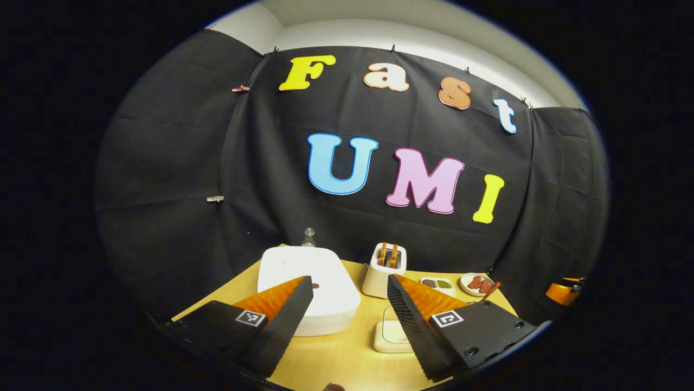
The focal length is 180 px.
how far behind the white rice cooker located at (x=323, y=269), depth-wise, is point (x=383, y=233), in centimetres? 32.5 cm
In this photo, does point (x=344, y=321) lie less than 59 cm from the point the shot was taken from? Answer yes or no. yes
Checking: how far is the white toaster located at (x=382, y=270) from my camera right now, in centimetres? 49.6 cm
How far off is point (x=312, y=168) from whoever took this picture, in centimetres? 79.6 cm
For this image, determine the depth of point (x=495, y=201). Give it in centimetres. 68.1 cm
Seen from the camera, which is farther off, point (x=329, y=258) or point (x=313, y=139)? point (x=313, y=139)
